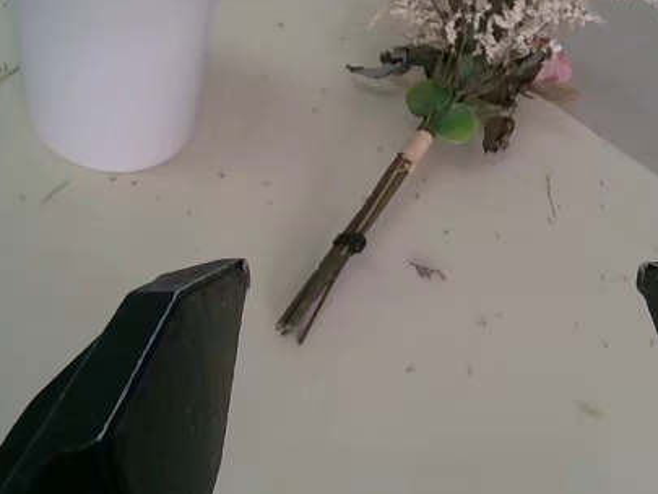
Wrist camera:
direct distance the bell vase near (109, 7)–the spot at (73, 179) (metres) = 0.10
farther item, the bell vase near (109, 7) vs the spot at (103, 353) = bell vase near (109, 7)
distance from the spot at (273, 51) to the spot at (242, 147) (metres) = 0.08
